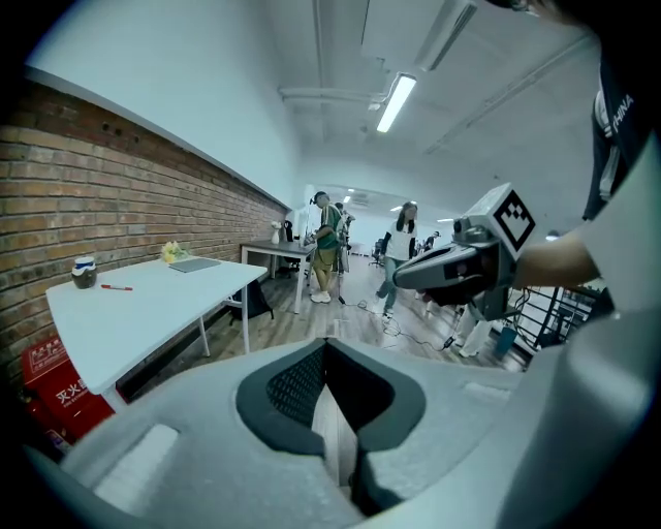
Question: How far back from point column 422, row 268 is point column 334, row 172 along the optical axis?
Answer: 3.04 metres

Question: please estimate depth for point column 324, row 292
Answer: 2.38 metres

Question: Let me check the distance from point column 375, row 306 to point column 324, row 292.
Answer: 0.83 metres

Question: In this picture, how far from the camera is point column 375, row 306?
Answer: 2.34 metres

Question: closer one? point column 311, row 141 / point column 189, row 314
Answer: point column 189, row 314

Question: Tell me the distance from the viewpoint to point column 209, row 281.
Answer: 0.50 metres

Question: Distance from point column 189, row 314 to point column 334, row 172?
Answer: 3.65 metres

